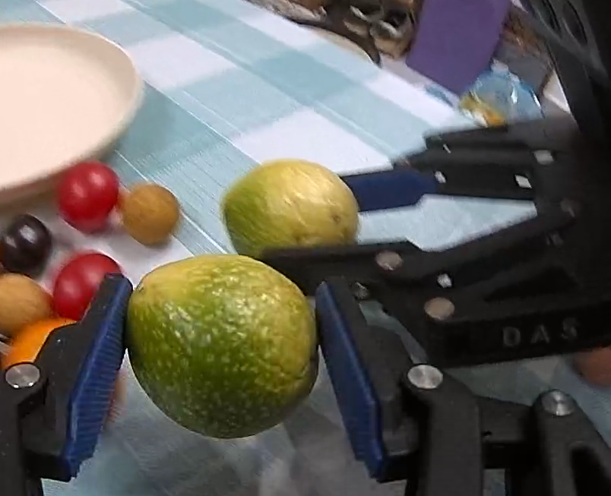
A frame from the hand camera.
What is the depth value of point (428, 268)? 12.6 centimetres
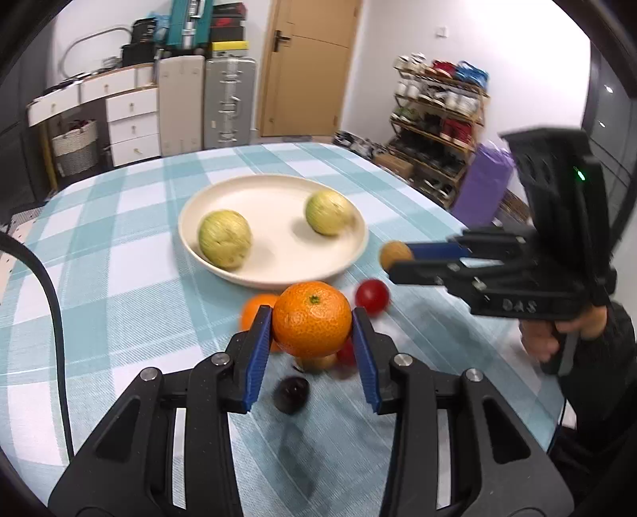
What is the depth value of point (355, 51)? 207.8 centimetres
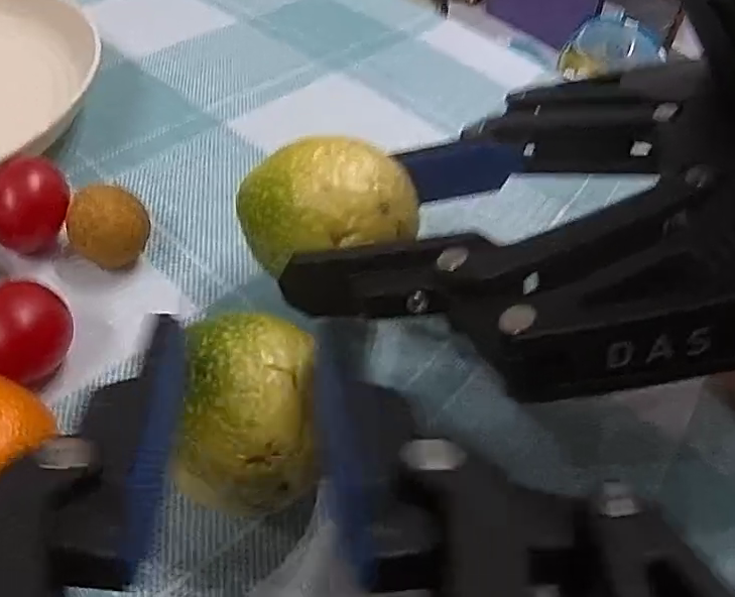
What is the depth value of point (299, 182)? 16.4 centimetres
